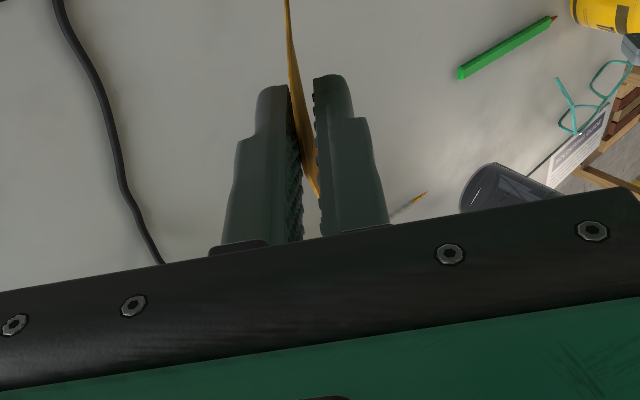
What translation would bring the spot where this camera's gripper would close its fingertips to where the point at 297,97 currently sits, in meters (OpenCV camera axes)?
(-0.002, 0.002, -0.026)

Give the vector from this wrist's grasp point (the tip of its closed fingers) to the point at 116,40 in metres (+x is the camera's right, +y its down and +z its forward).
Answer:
(-0.104, -0.054, 0.096)

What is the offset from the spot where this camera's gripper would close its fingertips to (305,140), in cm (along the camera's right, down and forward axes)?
(0.0, 1.4, -1.9)

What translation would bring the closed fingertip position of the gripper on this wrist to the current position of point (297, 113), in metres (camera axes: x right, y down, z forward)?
(-0.002, 0.007, -0.029)

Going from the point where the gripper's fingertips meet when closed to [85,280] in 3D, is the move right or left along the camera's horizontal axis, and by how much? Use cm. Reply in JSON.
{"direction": "left", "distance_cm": 3.6}

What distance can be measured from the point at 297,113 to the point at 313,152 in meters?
0.03

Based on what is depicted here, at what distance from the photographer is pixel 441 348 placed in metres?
0.06

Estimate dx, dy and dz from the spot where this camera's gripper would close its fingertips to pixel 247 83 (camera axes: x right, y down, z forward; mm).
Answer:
(-44, -47, 161)

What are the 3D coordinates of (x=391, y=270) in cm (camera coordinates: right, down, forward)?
(1.1, 1.1, 7.2)

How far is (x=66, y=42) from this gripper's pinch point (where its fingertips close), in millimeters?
156

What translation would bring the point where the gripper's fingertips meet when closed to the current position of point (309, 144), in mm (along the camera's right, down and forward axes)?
(1, 14, -10)

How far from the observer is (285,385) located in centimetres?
6.1

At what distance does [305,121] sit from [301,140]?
15mm

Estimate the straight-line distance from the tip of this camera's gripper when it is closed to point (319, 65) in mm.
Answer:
206

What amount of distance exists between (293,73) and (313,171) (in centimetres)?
3.2

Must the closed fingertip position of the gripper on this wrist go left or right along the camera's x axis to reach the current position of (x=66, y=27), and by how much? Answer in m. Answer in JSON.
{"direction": "left", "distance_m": 0.119}

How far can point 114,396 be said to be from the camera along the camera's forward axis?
0.07 m

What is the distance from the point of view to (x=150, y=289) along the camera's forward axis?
79 mm

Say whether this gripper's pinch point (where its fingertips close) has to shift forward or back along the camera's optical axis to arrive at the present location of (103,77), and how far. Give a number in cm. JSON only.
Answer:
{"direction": "forward", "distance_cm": 10.1}

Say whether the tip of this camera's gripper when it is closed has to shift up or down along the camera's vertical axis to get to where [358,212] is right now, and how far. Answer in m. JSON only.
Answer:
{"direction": "down", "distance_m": 0.034}
